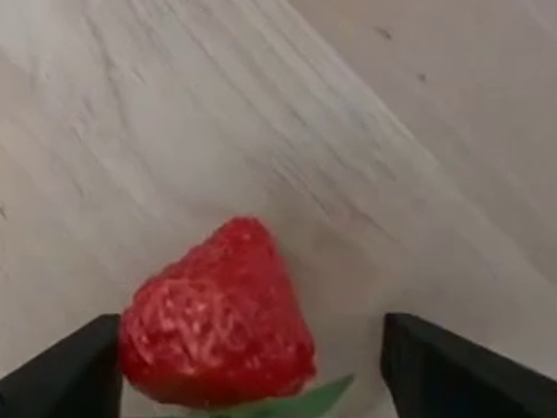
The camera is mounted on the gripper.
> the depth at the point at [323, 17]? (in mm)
Its depth is about 112 millimeters.
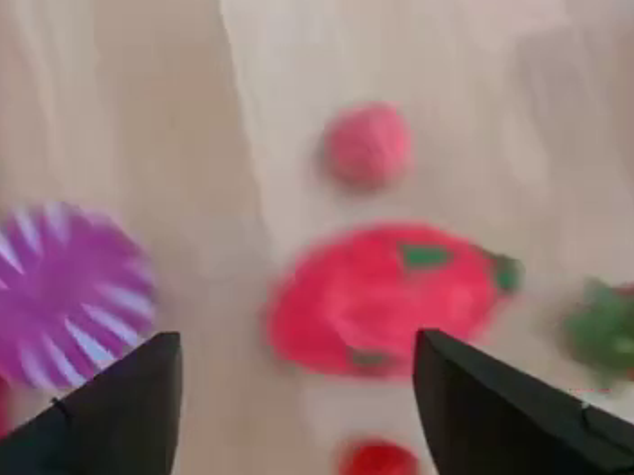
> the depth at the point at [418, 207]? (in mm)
Its depth is about 219 millimeters.
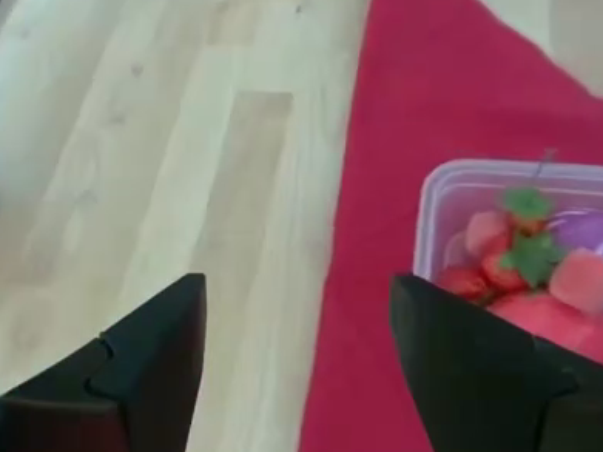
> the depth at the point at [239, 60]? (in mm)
Its depth is about 417 millimeters.
